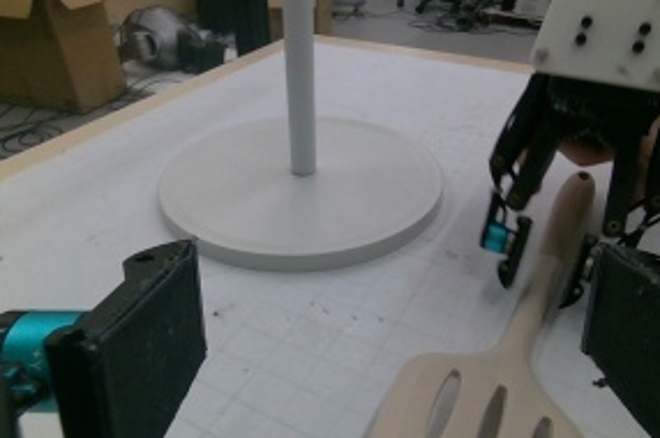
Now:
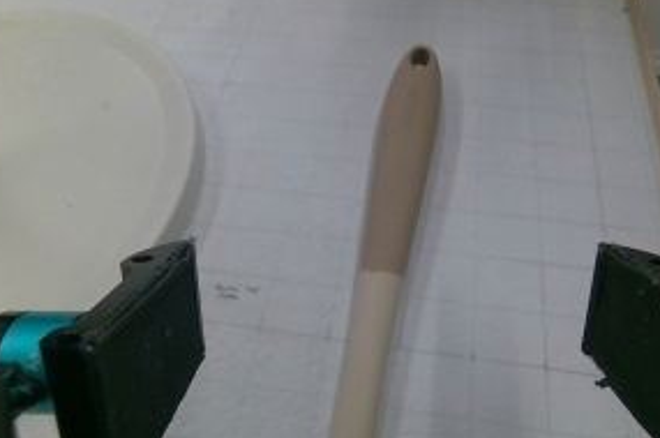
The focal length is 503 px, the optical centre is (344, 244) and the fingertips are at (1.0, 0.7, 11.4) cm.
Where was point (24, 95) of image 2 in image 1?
[346, 151]
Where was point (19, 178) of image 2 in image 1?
[343, 182]
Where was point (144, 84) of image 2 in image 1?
[414, 159]
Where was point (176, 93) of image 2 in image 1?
[432, 167]
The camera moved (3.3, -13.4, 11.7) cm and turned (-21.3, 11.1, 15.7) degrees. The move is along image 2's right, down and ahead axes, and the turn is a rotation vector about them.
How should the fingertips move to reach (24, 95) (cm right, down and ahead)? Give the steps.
In image 1: (346, 151)
Lens distortion: small
Without the rotation = (346, 151) rotated by (21.3, -11.1, -15.7) degrees = (181, -52)
Parallax in x = 181 - 24 = 157 px
Pixels from centre = 181 - 344 = -163 px
Depth = (focal length * move right - pixels from centre * move ahead) / parallax = (503 * 3.3 - (-163) * 11.7) / 157 = (1659.9 - (-1907.1)) / 157 = 3567 / 157 = 22.7 cm
Right of the camera: about -14.6 cm
Down from the camera: about -6.8 cm
From the fingertips = (right, down, depth) - fingertips = (-14.6, -6.8, 22.7) - (1.0, 0.7, 11.4) = (-15.6, -7.5, 11.3) cm
Would the fingertips close on that exact spot? no
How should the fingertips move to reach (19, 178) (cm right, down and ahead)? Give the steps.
In image 1: (343, 182)
Lens distortion: small
Without the rotation = (343, 182) rotated by (21.3, -11.1, -15.7) degrees = (190, -12)
Parallax in y = -12 - 178 = -190 px
Pixels from centre = -12 - 244 = -256 px
Depth = (focal length * move down - pixels from centre * move ahead) / parallax = (503 * (-13.4) - (-256) * 11.7) / (-190) = (-6740.2 - (-2995.2)) / (-190) = -3745 / (-190) = 19.7 cm
Right of the camera: about -12.9 cm
Down from the camera: about -2.6 cm
From the fingertips = (right, down, depth) - fingertips = (-12.9, -2.6, 19.7) - (1.0, 0.7, 11.4) = (-13.9, -3.3, 8.3) cm
Would the fingertips close on that exact spot? no
